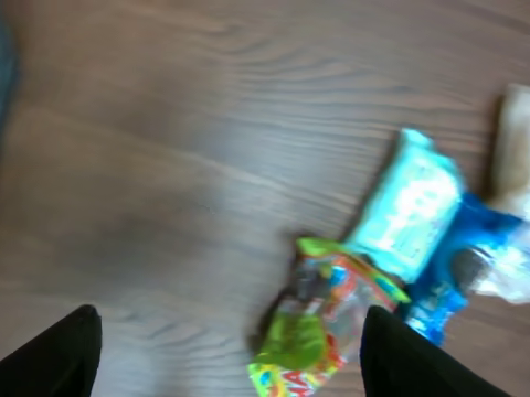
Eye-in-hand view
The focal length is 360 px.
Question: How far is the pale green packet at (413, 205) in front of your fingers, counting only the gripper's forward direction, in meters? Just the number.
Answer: 0.217

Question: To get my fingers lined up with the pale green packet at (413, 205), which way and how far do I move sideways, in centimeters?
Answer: right by 16.9

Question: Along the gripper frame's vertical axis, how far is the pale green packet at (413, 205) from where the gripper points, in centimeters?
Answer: down by 7.4

